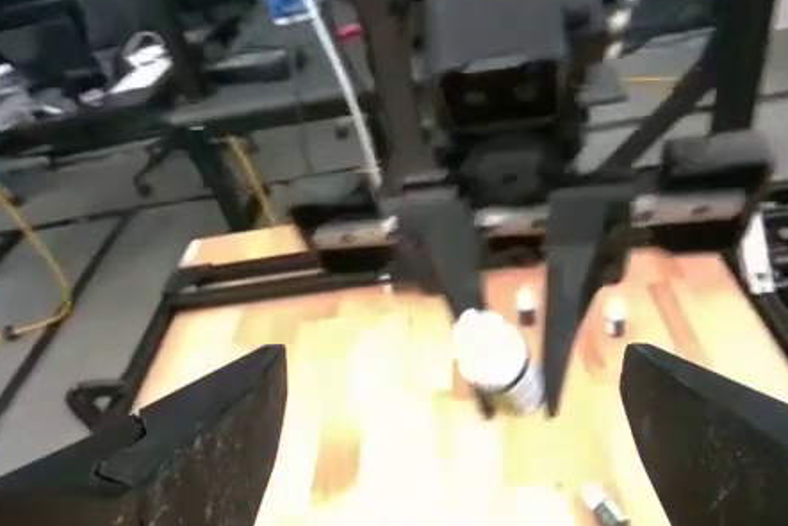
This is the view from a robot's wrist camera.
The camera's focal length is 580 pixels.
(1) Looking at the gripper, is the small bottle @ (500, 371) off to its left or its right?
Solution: Right.
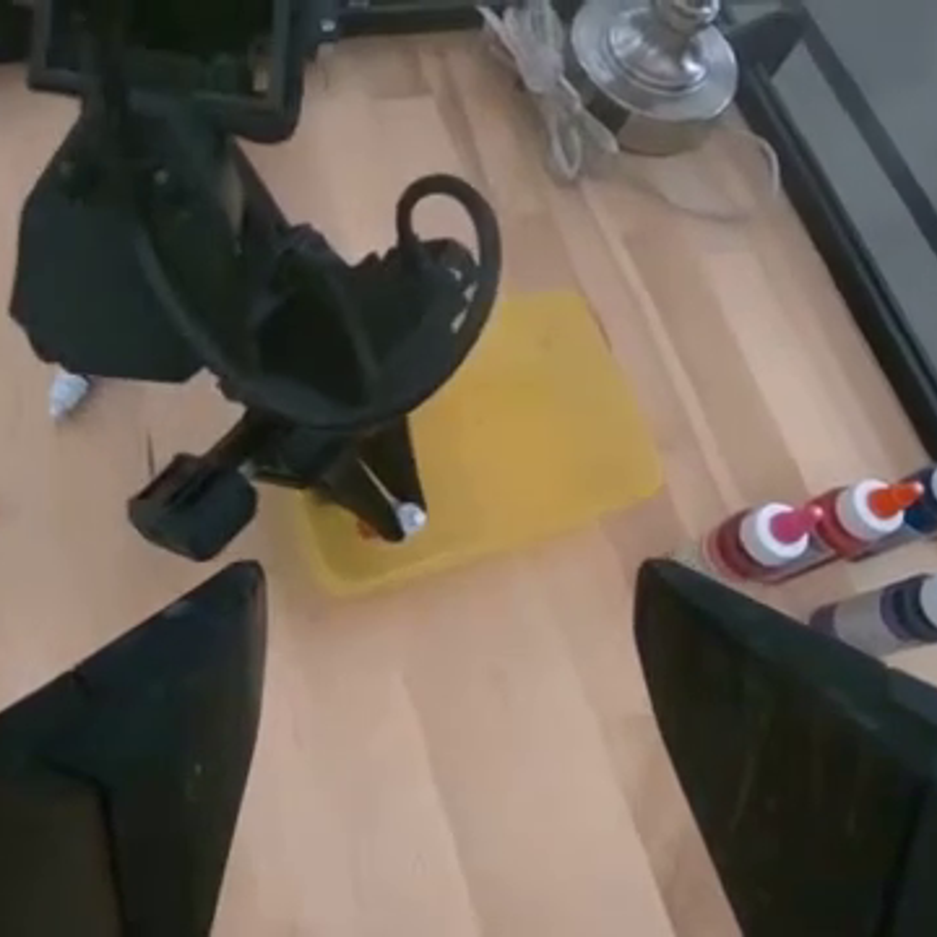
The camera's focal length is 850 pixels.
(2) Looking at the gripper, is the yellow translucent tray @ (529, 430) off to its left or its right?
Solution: Right.
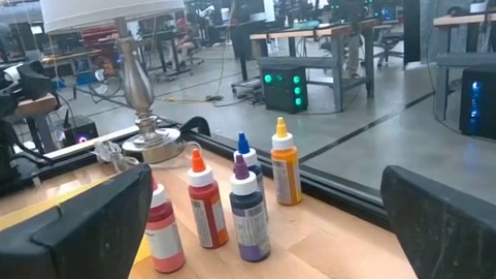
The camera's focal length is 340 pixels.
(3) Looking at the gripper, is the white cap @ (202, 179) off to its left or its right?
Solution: Left.
